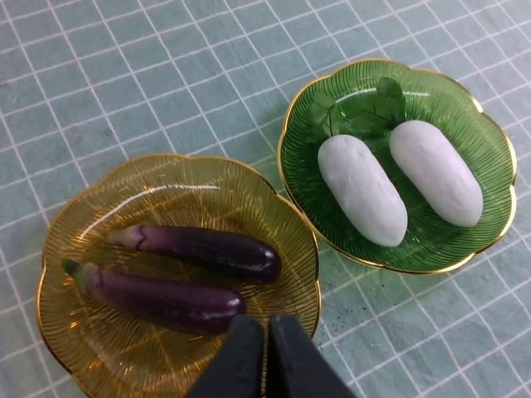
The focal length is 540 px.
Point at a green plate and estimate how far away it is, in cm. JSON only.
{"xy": [440, 245], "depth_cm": 55.3}
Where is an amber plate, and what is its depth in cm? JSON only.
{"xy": [135, 362], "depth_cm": 47.7}
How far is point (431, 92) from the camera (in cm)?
60.3
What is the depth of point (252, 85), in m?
0.612
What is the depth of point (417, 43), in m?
0.666
